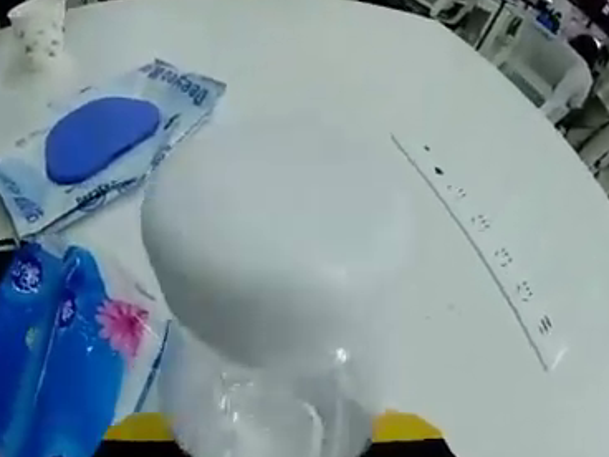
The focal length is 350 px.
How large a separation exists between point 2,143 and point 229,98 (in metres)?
0.22

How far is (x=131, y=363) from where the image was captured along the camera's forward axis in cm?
16.5

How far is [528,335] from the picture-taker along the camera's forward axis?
265mm

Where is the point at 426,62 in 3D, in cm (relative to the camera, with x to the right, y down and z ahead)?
(22.1, -30.0, 55.5)

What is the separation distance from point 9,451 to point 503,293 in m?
0.37

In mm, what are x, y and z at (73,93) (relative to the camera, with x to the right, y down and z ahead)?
(-223, -141, 275)

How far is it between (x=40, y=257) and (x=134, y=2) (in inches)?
19.28

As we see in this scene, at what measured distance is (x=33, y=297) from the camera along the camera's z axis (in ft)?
0.45

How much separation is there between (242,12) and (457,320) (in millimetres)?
510

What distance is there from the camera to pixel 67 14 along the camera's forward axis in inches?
14.96

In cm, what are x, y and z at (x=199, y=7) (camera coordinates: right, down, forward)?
(-15.3, -35.0, 45.3)

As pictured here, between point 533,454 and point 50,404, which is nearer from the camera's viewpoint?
point 50,404

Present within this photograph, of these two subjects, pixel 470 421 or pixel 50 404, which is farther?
pixel 470 421

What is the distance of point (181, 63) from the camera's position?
0.34 m

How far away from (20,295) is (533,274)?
43.0 cm

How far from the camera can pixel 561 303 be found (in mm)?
307

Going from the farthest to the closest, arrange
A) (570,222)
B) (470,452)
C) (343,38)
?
1. (343,38)
2. (570,222)
3. (470,452)

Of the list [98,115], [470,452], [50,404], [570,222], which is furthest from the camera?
[570,222]

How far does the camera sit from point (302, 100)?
0.35 meters

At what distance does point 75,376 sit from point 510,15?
3.84m

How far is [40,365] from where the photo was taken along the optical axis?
115 mm

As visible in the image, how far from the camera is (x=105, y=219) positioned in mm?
209
